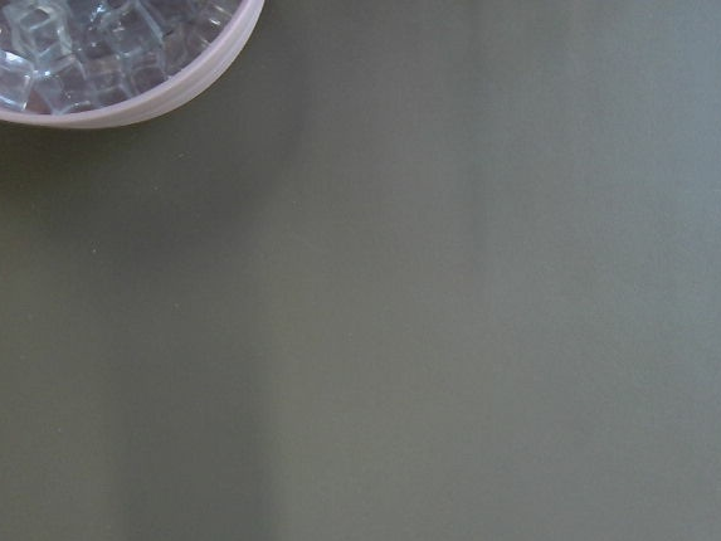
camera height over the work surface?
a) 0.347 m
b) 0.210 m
a) 0.347 m
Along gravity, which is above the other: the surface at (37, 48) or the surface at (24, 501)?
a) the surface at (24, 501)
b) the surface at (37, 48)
b) the surface at (37, 48)
